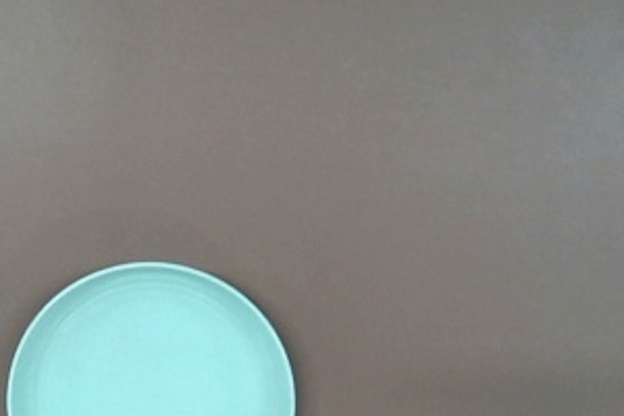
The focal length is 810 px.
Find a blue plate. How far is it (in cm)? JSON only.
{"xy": [148, 379], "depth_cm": 57.2}
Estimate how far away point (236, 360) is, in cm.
56.8
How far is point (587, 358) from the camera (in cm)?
56.8
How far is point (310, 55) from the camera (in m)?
0.550
